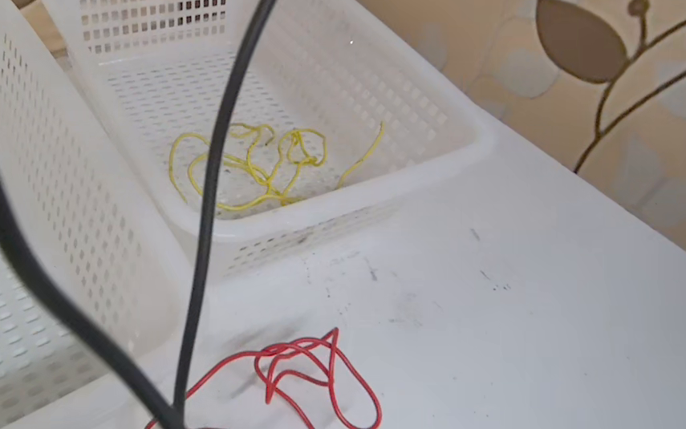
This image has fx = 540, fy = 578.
1. the depth at the surface at 375,146?
[a] 25.3 centimeters
[b] 95.8 centimeters
[c] 49.2 centimeters
[d] 13.0 centimeters
[c]
2. depth of the surface at 164,244
[a] 40.7 centimeters
[b] 26.9 centimeters
[b]
3. Report the depth value at the surface at 214,87.
[a] 54.1 centimeters
[b] 97.0 centimeters
[a]
4. At what distance from the camera does the surface at 407,62 appear?
[a] 32.2 centimeters
[b] 47.2 centimeters
[c] 15.0 centimeters
[d] 22.0 centimeters
[b]
5. Nearer to camera: the surface at 429,339, or the surface at 642,322?
[a] the surface at 642,322
[b] the surface at 429,339
[b]
6. the depth at the surface at 71,114?
[a] 4.3 centimeters
[b] 31.0 centimeters
[c] 16.1 centimeters
[d] 8.3 centimeters
[b]
